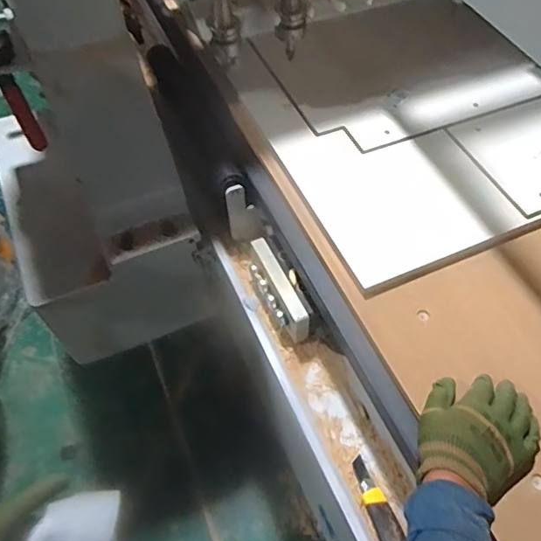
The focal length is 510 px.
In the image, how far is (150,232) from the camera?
0.926 m

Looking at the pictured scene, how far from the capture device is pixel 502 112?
91.2 cm

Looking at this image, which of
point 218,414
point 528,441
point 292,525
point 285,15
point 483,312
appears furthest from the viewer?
point 218,414

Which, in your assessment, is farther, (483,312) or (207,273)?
(207,273)

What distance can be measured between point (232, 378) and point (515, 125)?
1095 mm

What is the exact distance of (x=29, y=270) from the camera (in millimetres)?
923

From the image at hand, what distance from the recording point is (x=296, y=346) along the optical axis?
819 millimetres

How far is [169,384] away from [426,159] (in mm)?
1140

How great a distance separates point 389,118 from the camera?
2.934 ft

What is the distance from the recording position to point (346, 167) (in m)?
0.832

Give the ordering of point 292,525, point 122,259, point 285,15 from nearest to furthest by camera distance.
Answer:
point 285,15, point 122,259, point 292,525

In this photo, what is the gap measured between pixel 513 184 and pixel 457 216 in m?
0.121

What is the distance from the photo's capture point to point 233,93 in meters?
0.926

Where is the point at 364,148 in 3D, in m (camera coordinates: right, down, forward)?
(0.161, -0.205, 0.856)

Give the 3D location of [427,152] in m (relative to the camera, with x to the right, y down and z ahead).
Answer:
(0.269, -0.200, 0.855)

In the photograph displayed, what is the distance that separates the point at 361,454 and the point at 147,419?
1.038m

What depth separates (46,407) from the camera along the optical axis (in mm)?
1655

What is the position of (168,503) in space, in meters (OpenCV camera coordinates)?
(-0.287, 0.664, 1.447)

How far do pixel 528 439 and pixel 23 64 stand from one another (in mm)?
938

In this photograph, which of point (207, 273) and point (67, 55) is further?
point (207, 273)

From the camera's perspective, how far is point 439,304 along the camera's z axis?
0.692 meters

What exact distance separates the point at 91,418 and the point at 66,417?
0.071 m

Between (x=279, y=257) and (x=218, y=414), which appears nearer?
(x=279, y=257)
